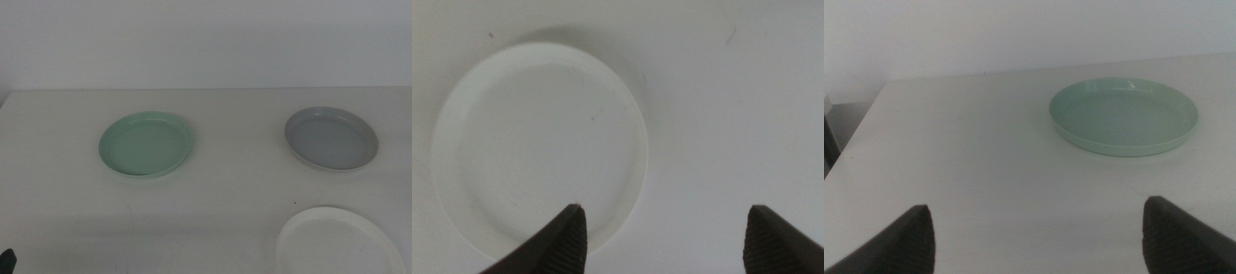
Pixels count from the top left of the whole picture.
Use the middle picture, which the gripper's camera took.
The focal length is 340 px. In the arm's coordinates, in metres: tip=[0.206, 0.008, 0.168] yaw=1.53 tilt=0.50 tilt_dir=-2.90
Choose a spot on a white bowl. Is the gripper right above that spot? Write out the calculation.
White bowl: pixel (540, 145)
Where the gripper would land: (684, 204)
Gap right in the picture ≈ -0.120 m
Gap up in the picture ≈ 0.048 m
Picture right, in the arm's axes = (cos(yaw), sin(yaw)) = (cos(1.53), sin(1.53)) = (0.041, 0.999)
Picture up, in the arm's axes = (-sin(yaw), cos(yaw)) = (-0.999, 0.041)
Move = gap right · picture right + gap up · picture up = -0.120 · (0.041, 0.999) + 0.048 · (-0.999, 0.041) = (-0.053, -0.118) m
Goal = tip + move = (0.206, 0.008) + (-0.053, -0.118) = (0.153, -0.110) m
Distance to move = √((-0.053)² + (-0.118)²) = 0.129 m
Lined up (within 0.02 m)? 0.129 ≥ 0.02, so no
